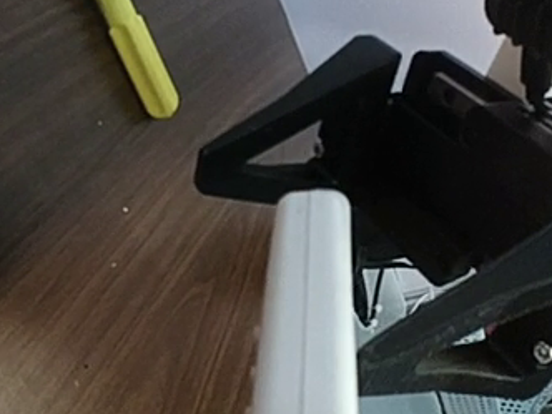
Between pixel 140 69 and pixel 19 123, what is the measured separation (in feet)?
0.301

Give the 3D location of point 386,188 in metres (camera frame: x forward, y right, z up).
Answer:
(0.206, 0.041, 0.007)

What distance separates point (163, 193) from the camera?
0.292m

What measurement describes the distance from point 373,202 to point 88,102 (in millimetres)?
139

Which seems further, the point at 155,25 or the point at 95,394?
the point at 155,25

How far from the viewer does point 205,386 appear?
28.0 cm

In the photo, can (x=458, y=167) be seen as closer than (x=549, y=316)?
No

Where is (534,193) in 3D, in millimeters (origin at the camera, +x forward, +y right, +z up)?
(156, 78, 3)

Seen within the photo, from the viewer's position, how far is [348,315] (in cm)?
9.7

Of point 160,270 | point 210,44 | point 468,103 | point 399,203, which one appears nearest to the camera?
point 468,103

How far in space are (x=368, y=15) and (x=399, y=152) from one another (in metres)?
0.496

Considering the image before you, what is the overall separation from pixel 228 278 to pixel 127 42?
0.151 m

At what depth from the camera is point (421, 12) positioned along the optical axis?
2.064 feet

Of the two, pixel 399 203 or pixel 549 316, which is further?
pixel 399 203

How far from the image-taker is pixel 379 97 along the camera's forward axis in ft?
0.610

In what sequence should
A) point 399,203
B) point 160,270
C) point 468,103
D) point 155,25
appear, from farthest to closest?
1. point 155,25
2. point 160,270
3. point 399,203
4. point 468,103

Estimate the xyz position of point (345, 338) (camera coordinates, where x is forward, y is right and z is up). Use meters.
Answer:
(0.091, 0.011, -0.022)

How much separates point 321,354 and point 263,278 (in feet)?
0.985

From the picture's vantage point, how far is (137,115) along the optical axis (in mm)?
286

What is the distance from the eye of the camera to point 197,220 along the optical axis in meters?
0.321

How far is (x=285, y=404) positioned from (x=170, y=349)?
194 millimetres

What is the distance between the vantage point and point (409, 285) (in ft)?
2.720

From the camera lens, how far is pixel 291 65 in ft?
1.935
